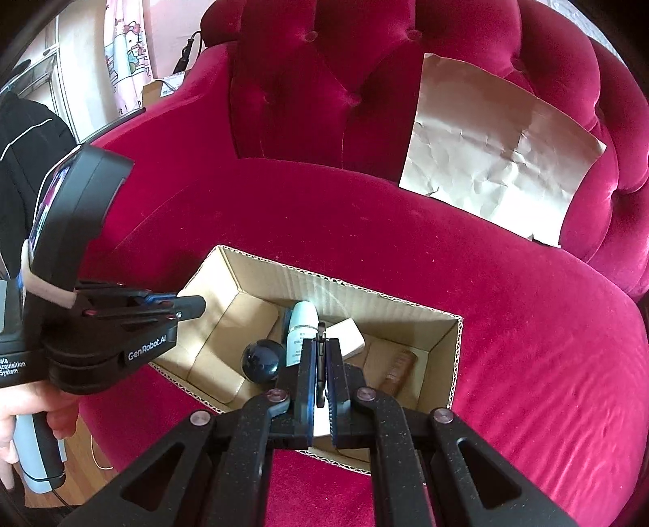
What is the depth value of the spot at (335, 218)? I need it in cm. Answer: 33 centimeters
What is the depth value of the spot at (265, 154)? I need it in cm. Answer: 48 centimeters
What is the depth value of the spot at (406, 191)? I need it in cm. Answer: 36 centimeters
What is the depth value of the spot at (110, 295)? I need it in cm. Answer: 13 centimeters
